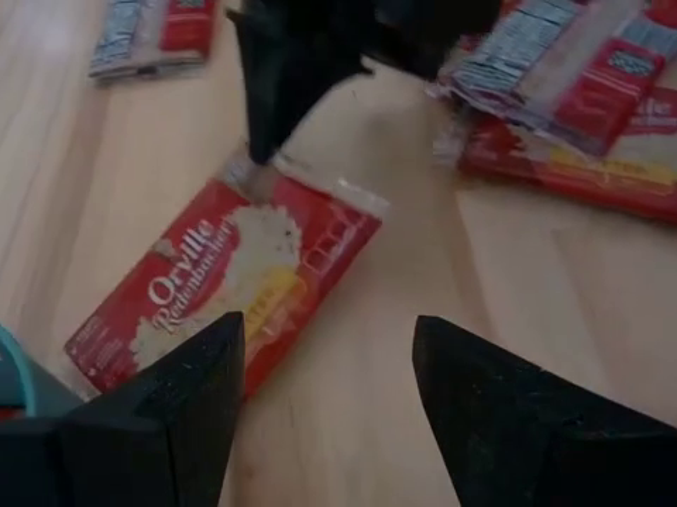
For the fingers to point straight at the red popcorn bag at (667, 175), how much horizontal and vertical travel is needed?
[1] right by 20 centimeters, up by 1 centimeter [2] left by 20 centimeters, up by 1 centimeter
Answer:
1
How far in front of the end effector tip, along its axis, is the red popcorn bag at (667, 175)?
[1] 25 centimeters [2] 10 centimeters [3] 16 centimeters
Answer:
3
